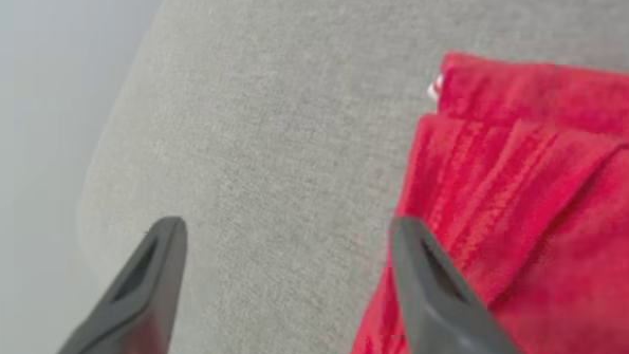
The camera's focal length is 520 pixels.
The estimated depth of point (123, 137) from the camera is 16.8 in.
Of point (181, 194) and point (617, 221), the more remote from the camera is point (181, 194).
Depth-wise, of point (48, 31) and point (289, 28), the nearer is point (289, 28).
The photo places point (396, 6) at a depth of 9.4 in.
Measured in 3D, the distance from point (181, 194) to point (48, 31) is 18.8 in.
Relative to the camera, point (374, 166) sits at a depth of 8.4 in.
